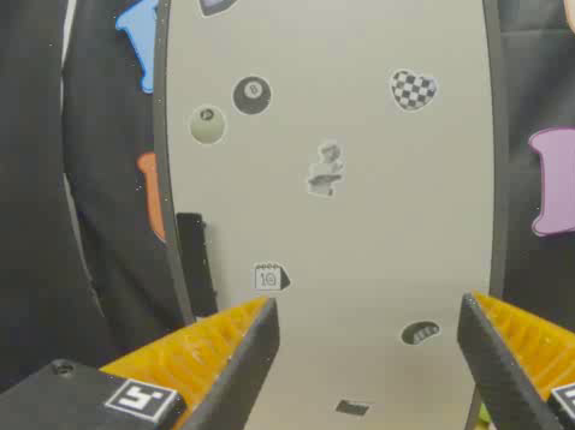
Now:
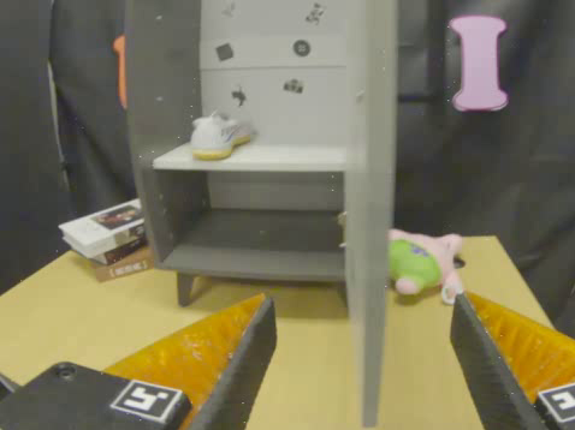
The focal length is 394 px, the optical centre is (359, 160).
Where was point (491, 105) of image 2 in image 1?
[570, 226]
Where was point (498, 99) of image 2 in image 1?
out of view
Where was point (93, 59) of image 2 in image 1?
[113, 175]
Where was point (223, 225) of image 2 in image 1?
hidden
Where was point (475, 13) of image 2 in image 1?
[555, 126]
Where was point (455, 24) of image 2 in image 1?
[534, 141]
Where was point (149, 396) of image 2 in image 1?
on the gripper
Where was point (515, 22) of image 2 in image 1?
out of view
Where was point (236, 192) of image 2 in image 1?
hidden
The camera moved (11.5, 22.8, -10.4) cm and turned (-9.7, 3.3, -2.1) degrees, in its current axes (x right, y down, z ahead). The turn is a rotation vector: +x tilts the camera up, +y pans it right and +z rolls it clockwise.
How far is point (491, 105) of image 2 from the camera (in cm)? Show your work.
Same point in image 1: (570, 226)
Lens distortion: too large to triangulate
Depth by eye ≈ 107.0 cm
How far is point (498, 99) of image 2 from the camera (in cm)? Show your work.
Same point in image 1: out of view, so can't triangulate
Depth by eye ≈ 106.5 cm
